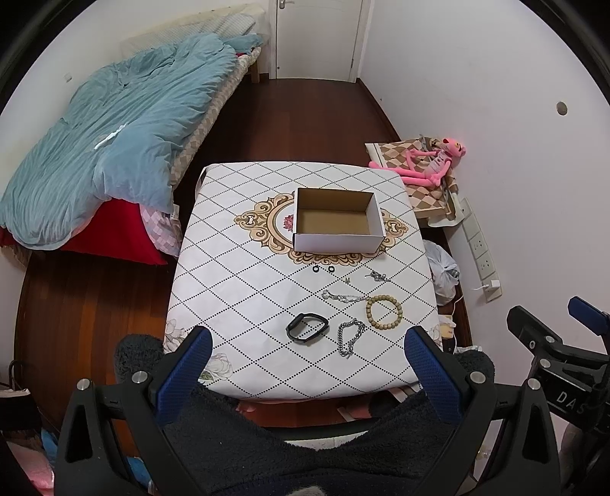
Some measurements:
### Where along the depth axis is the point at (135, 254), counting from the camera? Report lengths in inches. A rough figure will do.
~27 inches.

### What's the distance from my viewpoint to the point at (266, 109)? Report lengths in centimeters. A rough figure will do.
~158 centimeters.

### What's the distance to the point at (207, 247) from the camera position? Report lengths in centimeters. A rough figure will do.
~48 centimeters.

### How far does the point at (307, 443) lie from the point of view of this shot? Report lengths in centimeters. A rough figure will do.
~33 centimeters.

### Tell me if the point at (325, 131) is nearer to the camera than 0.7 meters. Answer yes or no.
No.

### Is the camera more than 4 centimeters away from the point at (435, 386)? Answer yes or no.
Yes.

